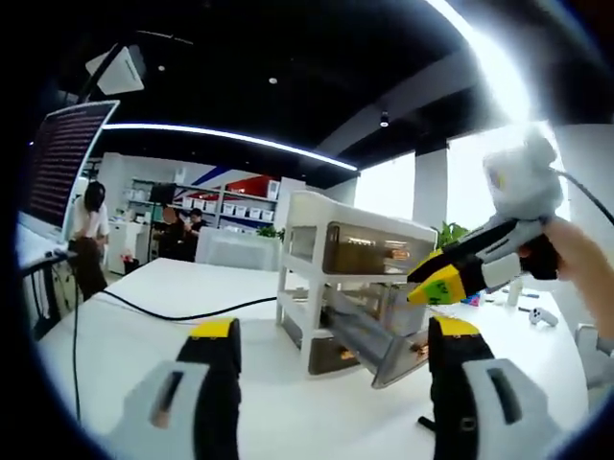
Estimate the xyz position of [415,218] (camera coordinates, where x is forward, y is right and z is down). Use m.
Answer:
(2.786, 1.316, -0.255)

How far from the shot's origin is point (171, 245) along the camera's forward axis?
111.37 inches

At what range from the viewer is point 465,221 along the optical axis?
2.058 m

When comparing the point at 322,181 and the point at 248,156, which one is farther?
the point at 322,181

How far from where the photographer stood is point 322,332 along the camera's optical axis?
0.739 ft

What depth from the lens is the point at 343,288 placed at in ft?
0.778

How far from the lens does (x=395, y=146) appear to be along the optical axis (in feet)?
10.579

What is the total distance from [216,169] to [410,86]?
4726 mm

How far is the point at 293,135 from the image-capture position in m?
3.547

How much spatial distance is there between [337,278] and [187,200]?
527.5cm

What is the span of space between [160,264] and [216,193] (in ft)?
14.923

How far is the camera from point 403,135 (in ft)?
9.295

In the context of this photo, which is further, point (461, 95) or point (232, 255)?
point (461, 95)

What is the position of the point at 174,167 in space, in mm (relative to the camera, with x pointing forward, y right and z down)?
(3893, -3947, -1784)

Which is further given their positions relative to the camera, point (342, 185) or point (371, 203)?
point (342, 185)

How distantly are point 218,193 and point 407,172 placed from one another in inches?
169.20

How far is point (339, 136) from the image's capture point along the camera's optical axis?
3.276m
